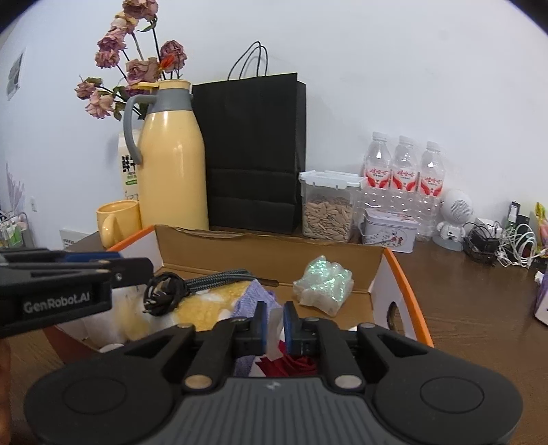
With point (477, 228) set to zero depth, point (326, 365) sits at -38.8cm.
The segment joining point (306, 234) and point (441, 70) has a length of 51.6cm.
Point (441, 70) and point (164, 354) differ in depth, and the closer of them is point (164, 354).
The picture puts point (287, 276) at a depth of 33.6cm.
